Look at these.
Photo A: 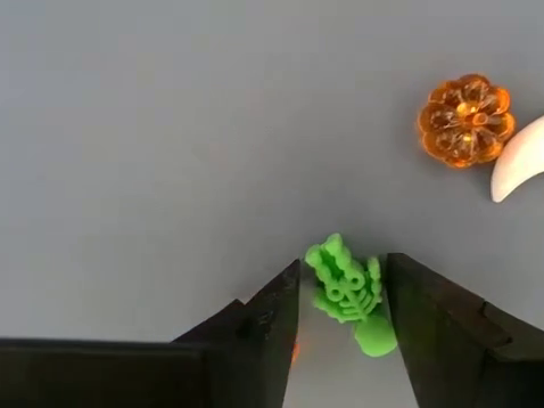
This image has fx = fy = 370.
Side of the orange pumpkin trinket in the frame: right.
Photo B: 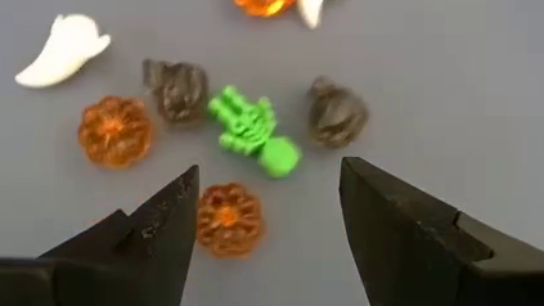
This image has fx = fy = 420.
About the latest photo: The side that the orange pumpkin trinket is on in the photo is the left.
